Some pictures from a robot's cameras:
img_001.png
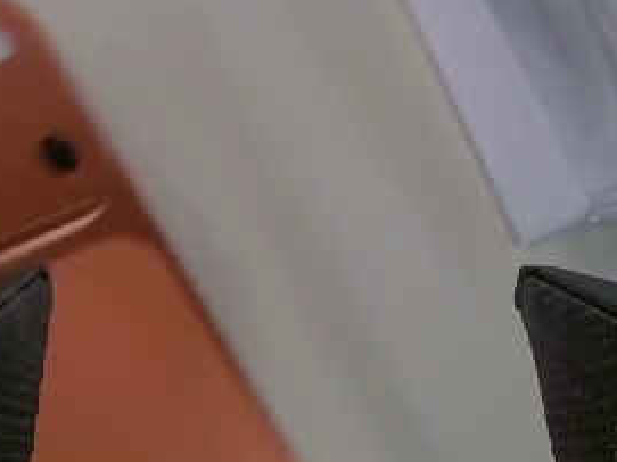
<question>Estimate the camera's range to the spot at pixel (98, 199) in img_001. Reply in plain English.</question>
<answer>It's roughly 14.4 cm from the lens.</answer>
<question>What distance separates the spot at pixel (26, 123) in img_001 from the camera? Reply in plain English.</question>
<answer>Approximately 13.9 cm.</answer>
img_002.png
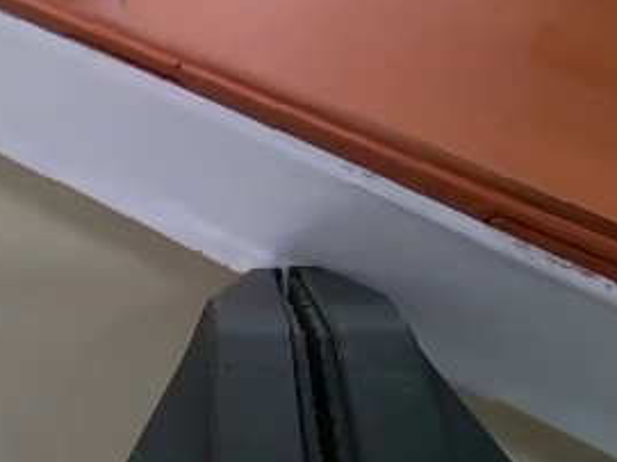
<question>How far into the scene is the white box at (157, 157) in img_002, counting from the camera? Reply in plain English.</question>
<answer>Its depth is about 10.0 cm.</answer>
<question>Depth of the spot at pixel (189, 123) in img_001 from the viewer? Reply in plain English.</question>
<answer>The depth is 17.3 cm.</answer>
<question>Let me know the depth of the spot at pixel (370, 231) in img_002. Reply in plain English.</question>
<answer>Depth: 9.1 cm.</answer>
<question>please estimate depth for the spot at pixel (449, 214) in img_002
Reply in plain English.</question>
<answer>About 8.8 cm.</answer>
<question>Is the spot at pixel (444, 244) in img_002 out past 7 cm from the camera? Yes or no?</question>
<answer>Yes</answer>
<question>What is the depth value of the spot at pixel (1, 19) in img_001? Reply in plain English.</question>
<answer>That's 14.3 cm.</answer>
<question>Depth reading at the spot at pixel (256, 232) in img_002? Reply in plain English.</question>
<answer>Somewhere near 9.9 cm.</answer>
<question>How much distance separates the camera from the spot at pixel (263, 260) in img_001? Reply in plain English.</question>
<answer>It's about 17.2 cm away.</answer>
